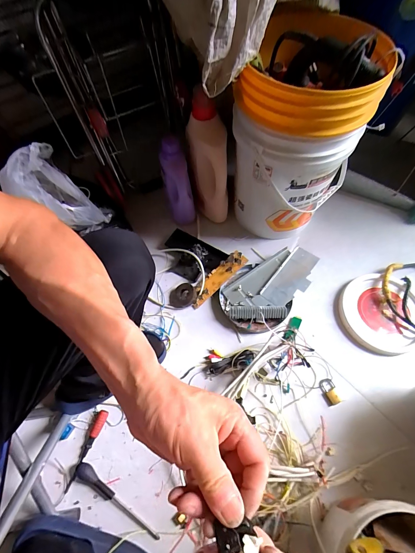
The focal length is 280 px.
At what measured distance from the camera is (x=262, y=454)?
0.225 metres

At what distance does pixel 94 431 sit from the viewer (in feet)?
2.073

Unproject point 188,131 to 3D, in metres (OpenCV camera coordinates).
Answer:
(-0.051, -0.395, 0.750)

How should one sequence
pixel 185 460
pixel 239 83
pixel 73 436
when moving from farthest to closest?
pixel 73 436 > pixel 239 83 > pixel 185 460

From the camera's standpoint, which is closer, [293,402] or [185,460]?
[185,460]

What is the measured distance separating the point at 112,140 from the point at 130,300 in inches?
24.78

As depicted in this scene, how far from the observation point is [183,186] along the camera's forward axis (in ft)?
2.638

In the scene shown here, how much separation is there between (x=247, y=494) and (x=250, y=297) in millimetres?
585

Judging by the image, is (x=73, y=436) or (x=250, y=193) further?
(x=250, y=193)

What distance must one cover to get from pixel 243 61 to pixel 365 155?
2.653 feet

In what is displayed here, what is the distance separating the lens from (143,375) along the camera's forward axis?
0.242 m

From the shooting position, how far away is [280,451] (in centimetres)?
61.9

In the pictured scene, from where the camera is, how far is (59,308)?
0.274 meters

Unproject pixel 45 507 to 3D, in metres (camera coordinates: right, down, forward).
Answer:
(-0.313, 0.447, 0.533)

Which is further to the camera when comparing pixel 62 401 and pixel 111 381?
pixel 62 401

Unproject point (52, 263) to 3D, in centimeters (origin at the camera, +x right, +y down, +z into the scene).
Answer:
(-15.7, -1.3, 27.8)

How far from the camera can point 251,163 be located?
2.183 ft

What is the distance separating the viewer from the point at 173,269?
83.7 cm

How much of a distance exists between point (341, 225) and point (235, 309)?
0.491 m

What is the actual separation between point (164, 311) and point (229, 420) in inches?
22.17

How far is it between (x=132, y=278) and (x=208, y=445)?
22.2 cm

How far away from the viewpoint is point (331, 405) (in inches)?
25.92

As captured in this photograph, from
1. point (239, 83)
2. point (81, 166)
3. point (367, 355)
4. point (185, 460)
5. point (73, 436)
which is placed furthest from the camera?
point (81, 166)
